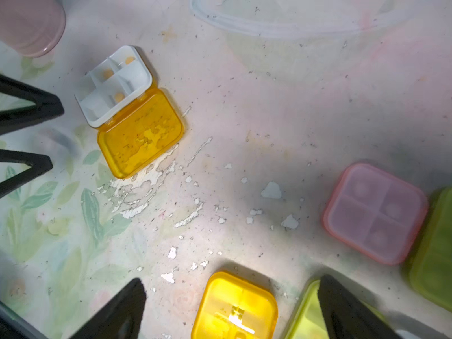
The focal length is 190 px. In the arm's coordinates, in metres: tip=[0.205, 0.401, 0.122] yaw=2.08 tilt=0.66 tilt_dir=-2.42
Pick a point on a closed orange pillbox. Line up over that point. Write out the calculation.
Closed orange pillbox: at (234, 305)
Spot straight below the gripper: (244, 245)
Error right in the picture ≈ -0.009 m
Error up in the picture ≈ -0.049 m
Picture right, in the arm's axes = (cos(yaw), sin(yaw)) = (cos(2.08), sin(2.08)) = (-0.487, 0.873)
Picture up, in the arm's axes = (-sin(yaw), cos(yaw)) = (-0.873, -0.487)
Move = error right × picture right + error up × picture up = -0.009 × (-0.487, 0.873) + (-0.049) × (-0.873, -0.487) = (0.047, 0.016) m
Goal = tip + move = (0.205, 0.401) + (0.047, 0.016) = (0.252, 0.417) m
Length of the move = √(0.047² + 0.016²) = 0.050 m
Lined up to begin with (within 0.02 m)? 0.050 ≥ 0.02, so no
